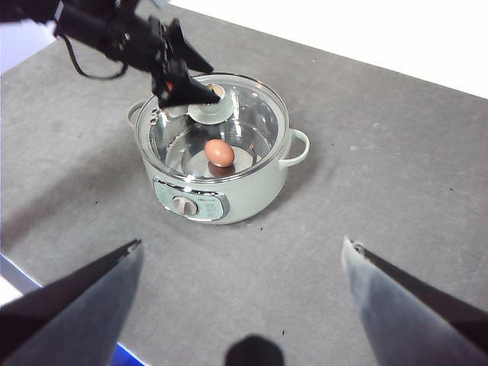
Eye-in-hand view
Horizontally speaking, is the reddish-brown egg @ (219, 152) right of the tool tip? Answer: No
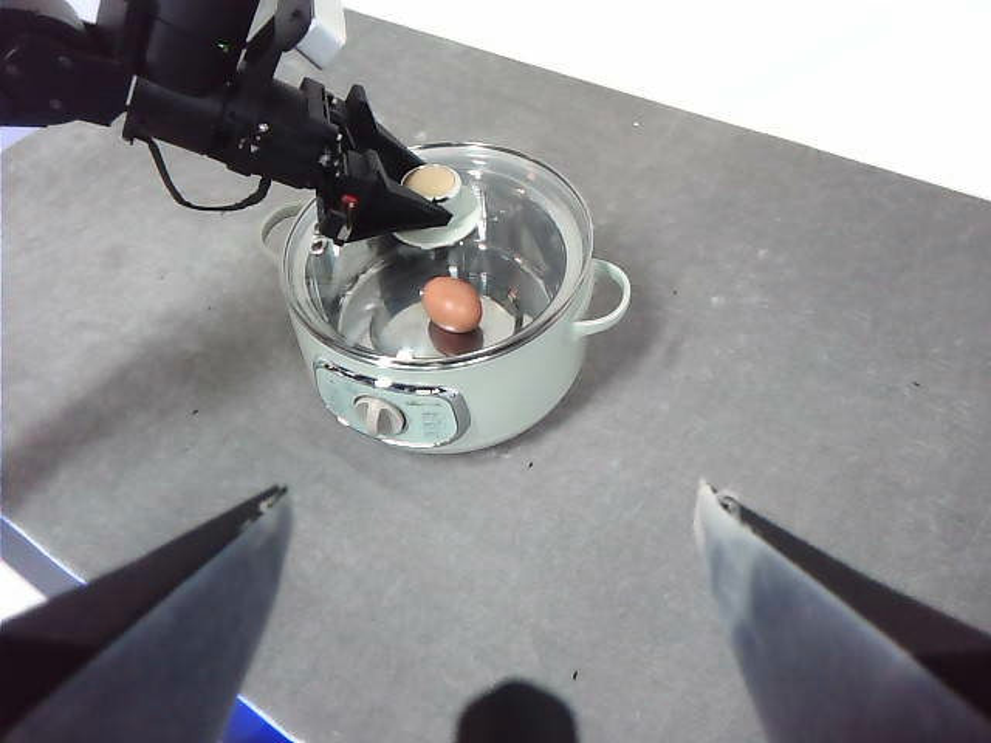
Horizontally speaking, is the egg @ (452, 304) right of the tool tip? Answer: No
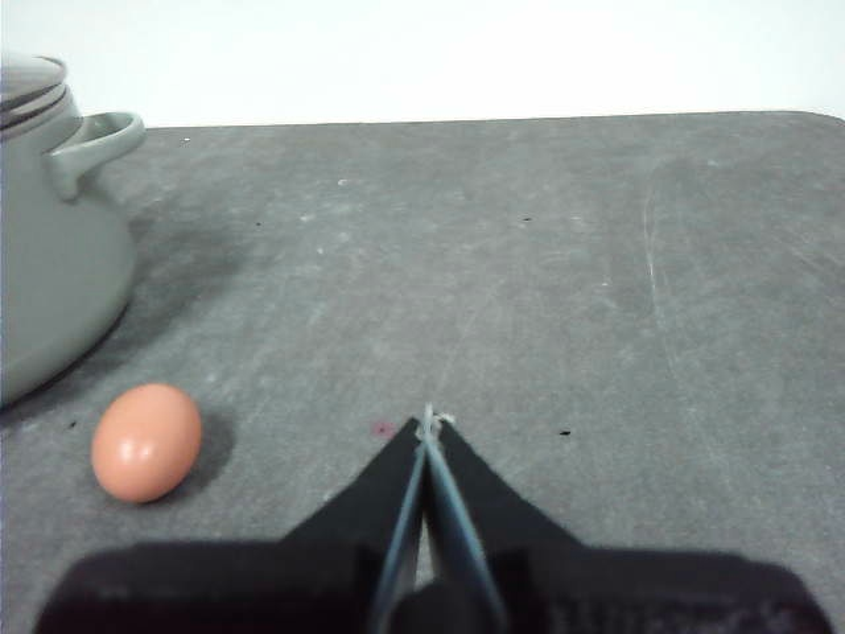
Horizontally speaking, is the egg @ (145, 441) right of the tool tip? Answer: No
